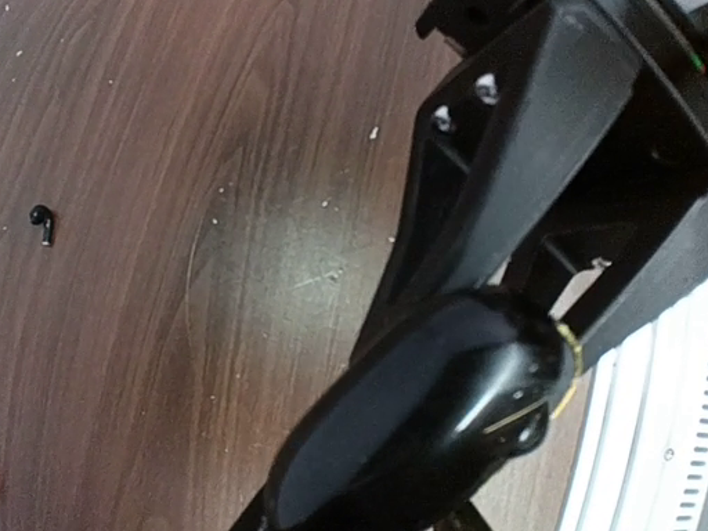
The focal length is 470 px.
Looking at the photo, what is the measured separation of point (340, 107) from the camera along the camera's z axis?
1.048 ft

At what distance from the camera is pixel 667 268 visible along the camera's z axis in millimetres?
79

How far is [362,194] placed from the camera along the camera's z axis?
308 mm

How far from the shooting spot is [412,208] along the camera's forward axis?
0.352 ft

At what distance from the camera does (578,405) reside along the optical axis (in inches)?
11.01

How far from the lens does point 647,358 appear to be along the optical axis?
0.28 m

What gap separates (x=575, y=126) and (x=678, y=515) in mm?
354

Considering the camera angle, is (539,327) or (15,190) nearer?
(539,327)

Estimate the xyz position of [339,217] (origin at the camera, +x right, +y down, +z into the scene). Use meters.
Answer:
(-0.010, -0.031, 0.305)

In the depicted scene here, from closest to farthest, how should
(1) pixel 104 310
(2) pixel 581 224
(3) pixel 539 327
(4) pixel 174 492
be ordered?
(3) pixel 539 327, (2) pixel 581 224, (4) pixel 174 492, (1) pixel 104 310

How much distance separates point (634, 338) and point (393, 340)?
0.976ft

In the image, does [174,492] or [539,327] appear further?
[174,492]

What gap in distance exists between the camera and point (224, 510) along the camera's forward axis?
27.1 centimetres

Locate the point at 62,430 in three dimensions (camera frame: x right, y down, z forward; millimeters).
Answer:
(-212, 121, 280)

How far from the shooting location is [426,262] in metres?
0.08

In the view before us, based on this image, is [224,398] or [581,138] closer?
[581,138]

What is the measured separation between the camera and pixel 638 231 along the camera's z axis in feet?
0.28

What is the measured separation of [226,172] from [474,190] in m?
0.27

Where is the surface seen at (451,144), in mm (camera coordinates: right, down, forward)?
(24, -29, 109)

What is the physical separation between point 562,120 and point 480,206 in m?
0.02

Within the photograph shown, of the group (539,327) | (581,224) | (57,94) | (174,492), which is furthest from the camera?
(57,94)

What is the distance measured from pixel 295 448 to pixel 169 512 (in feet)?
0.92

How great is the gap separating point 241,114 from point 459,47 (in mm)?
243
